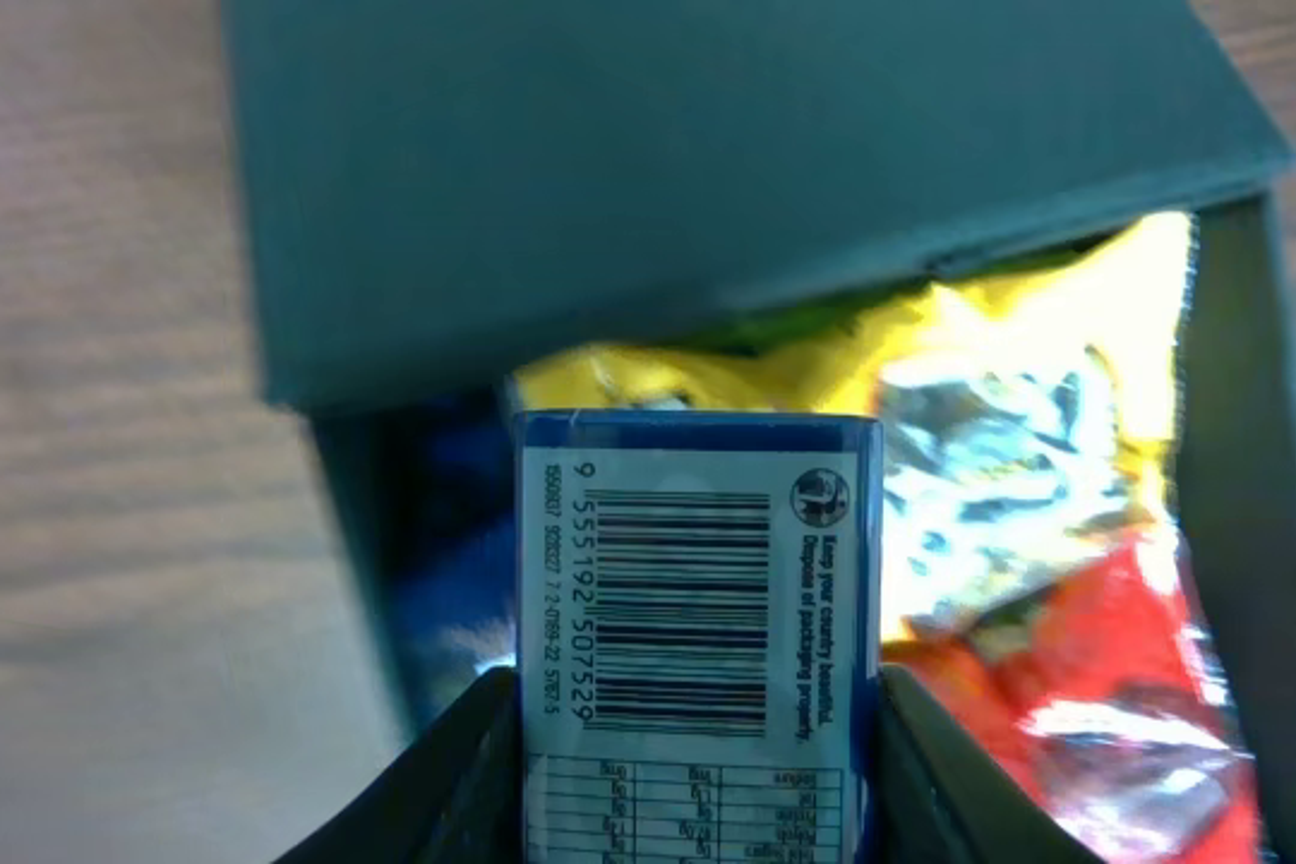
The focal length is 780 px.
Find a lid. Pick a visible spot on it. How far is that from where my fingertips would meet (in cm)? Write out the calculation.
Where the fingertips would meet: at (680, 709), depth ≈ 9.5 cm
Lid: at (550, 176), depth ≈ 14.4 cm
Forward = object depth - fingertip depth = 14.4 - 9.5 = 4.9 cm
Right of the fingertips ≈ -2.4 cm
Down from the fingertips ≈ -8.1 cm
Distance = √(forward² + right² + down²) = √(4.9² + (-2.4)² + (-8.1)²) = 9.8 cm
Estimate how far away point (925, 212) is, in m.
0.145
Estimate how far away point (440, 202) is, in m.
0.141
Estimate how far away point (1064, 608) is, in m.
0.193
